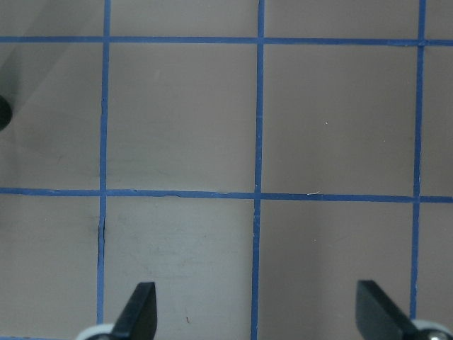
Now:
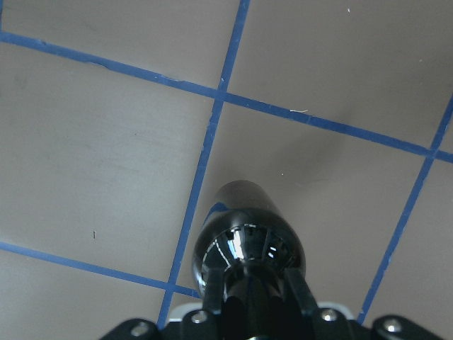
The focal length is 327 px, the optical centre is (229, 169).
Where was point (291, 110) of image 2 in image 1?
[308, 194]
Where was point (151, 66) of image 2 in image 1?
[207, 188]
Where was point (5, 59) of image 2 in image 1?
[110, 207]
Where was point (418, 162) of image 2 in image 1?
[409, 208]
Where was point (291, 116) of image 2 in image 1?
[309, 198]
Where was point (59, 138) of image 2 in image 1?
[153, 252]
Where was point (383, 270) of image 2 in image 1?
[415, 296]
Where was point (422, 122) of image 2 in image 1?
[401, 180]
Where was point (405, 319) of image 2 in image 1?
on the gripper
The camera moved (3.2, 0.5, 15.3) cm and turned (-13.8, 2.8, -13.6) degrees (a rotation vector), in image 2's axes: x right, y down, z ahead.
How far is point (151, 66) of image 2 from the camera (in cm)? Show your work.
In image 1: (207, 188)
Lens distortion: small
With the camera's turn undone = (207, 188) rotated by (13.8, -2.8, 13.6) degrees = (196, 101)
Parallax in x = 196 - 151 = 45 px
Pixels from centre = 196 - 229 = -33 px
Depth = (focal length * move right - pixels from centre * move ahead) / parallax = (327 * 3.2 - (-33) * 15.3) / 45 = (1046.4 - (-504.9)) / 45 = 1551.3 / 45 = 34.5 cm
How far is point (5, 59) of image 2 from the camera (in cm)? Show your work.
In image 1: (110, 207)
Lens distortion: small
With the camera's turn undone = (110, 207) rotated by (13.8, -2.8, 13.6) degrees = (94, 96)
Parallax in x = 94 - 5 = 89 px
Pixels from centre = 94 - 229 = -135 px
Depth = (focal length * move right - pixels from centre * move ahead) / parallax = (327 * 3.2 - (-135) * 15.3) / 89 = (1046.4 - (-2065.5)) / 89 = 3111.9 / 89 = 35.0 cm
